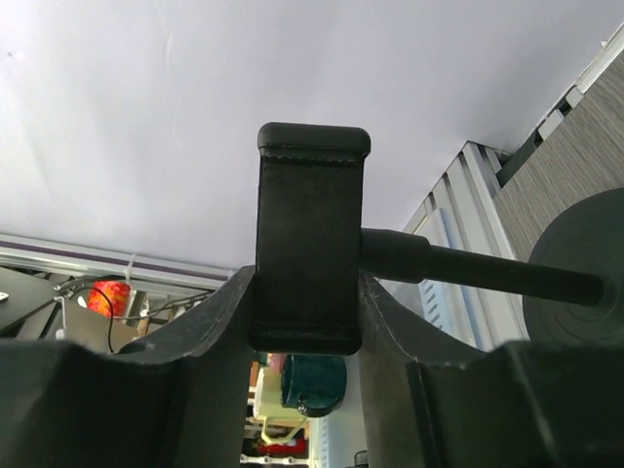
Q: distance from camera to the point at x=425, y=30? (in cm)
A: Roughly 28.8 centimeters.
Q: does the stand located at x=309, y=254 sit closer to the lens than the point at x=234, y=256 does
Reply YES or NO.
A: YES.
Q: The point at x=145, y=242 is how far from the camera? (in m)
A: 0.500 meters or so.
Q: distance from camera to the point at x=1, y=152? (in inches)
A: The camera is 15.5 inches from the point at x=1, y=152.
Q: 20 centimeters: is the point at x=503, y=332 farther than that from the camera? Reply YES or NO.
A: YES.
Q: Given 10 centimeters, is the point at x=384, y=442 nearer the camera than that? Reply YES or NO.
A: YES.
